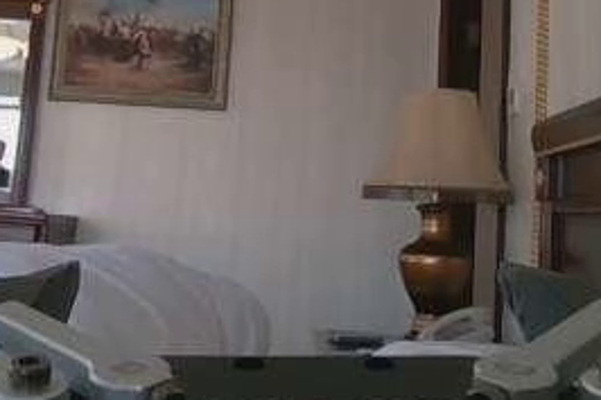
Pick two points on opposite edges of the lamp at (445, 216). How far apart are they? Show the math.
Physical size ≈ 53.4 cm
Opposite edges: (404, 102), (468, 281)
Size in the image = √((468 − 404)² + (281 − 102)²) = 190 px
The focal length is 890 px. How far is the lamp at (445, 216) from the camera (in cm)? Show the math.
Depth = focal length × physical size ÷ size in the image = 890 × 53.4 ÷ 190 = 250.1 cm
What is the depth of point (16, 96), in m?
3.903
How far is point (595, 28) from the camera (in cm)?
195.6
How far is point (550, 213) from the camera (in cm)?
199.2
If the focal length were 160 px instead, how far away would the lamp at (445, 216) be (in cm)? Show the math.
Depth = focal length × physical size ÷ size in the image = 160 × 53.4 ÷ 190 = 45.0 cm
